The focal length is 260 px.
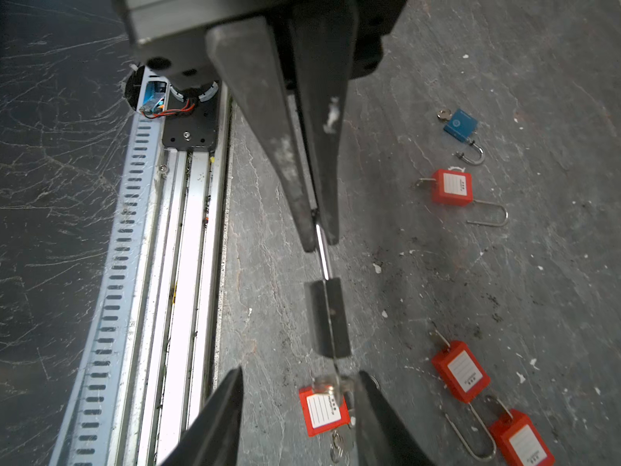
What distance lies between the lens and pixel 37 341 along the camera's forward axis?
0.273 metres

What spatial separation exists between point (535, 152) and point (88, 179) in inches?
24.86

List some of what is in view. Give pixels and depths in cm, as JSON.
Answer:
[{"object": "black padlock", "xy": [332, 319], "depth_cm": 10.2}, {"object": "key", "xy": [328, 383], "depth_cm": 28.2}, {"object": "dark floor", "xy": [412, 326], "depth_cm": 32.1}, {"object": "blue padlock", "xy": [461, 125], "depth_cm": 39.3}]

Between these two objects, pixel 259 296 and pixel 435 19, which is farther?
pixel 435 19

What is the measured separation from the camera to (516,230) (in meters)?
0.369

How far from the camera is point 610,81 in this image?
0.459 m

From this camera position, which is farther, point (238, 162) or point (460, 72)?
point (460, 72)

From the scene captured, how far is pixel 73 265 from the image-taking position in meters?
0.298

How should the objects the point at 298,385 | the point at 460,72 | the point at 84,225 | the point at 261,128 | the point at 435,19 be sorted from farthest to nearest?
the point at 435,19 > the point at 460,72 > the point at 84,225 > the point at 298,385 > the point at 261,128

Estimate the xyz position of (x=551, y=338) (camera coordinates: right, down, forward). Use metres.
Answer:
(0.293, 0.120, 0.333)

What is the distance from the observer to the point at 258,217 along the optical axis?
0.339 m

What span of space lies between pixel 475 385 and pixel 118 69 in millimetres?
609

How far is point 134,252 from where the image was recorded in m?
0.309

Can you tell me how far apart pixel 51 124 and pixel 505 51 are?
714mm

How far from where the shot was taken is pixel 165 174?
0.342 meters

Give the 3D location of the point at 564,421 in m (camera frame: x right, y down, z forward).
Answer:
(0.286, 0.199, 0.309)

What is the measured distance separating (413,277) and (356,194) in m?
0.125

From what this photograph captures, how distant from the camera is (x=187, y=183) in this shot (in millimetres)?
352
